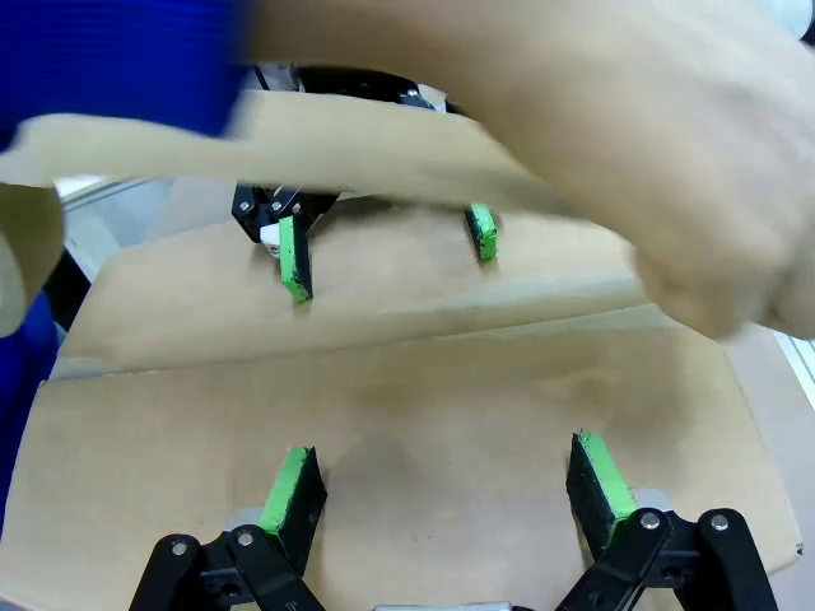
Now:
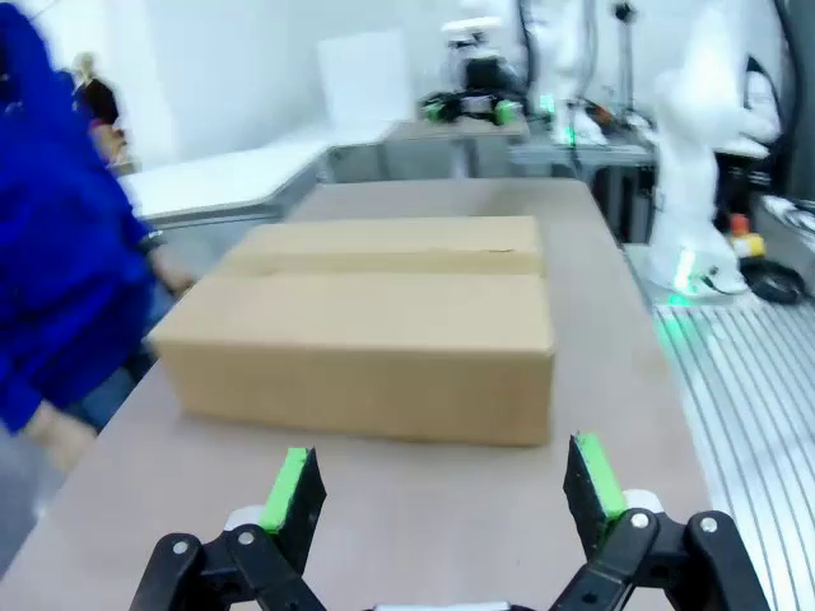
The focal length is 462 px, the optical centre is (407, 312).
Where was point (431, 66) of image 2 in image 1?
out of view
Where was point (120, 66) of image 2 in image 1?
out of view
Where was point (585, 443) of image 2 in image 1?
on the gripper
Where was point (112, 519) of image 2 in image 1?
out of view
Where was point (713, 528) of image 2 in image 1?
on the gripper
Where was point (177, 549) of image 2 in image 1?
on the gripper
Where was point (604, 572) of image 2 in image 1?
on the gripper
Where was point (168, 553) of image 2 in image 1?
on the gripper
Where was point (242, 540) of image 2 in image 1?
on the gripper
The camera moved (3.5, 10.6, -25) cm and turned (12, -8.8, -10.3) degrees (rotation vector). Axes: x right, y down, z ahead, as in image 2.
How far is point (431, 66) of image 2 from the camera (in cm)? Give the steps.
Same point in image 1: out of view, so can't triangulate
Estimated depth ≈ 267.7 cm
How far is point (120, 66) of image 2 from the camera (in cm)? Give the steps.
Same point in image 1: out of view, so can't triangulate
Estimated depth ≈ 146.1 cm
